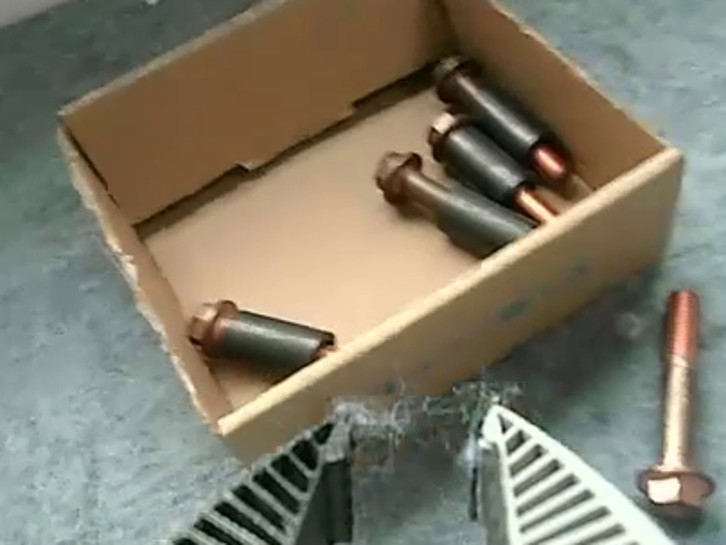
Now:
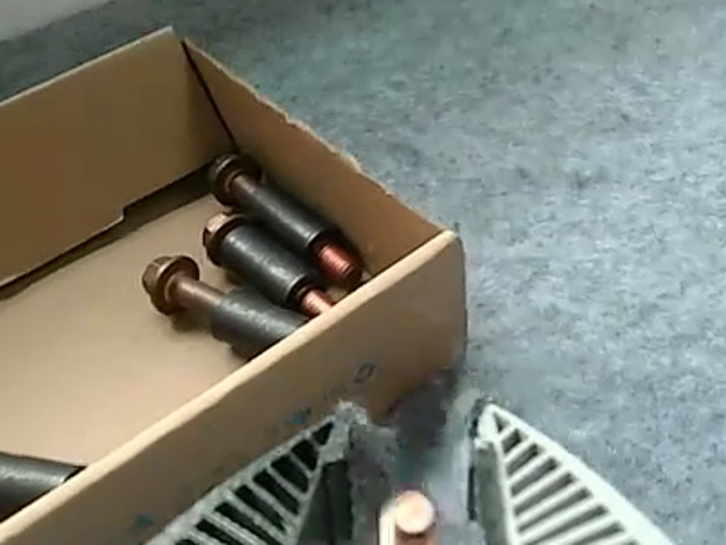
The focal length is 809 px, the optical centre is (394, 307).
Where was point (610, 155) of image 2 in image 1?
out of view
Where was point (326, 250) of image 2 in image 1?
[541, 154]
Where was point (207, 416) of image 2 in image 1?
[445, 305]
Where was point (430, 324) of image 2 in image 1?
[635, 236]
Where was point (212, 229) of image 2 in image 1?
[439, 128]
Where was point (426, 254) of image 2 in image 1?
[650, 173]
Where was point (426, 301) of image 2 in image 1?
[636, 216]
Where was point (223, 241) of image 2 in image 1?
[447, 140]
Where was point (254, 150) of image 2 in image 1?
[477, 50]
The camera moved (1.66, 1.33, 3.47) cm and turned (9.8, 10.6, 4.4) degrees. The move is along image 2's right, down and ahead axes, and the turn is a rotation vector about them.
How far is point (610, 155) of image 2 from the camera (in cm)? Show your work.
Same point in image 1: out of view, so can't triangulate
Depth ~ 30.4 cm
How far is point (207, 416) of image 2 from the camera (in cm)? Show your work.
Same point in image 1: (445, 305)
Lens distortion: small
Corrected for the turn = (445, 305) rotated by (-9.8, -10.6, -4.4) degrees = (299, 447)
Parallax in x = 299 - 207 = 92 px
Pixels from centre = 299 - 394 = -95 px
Depth = (focal length * move right - pixels from centre * move ahead) / parallax = (809 * 1.66 - (-95) * 3.47) / 92 = (1342.94 - (-329.65)) / 92 = 1672.59 / 92 = 18.2 cm
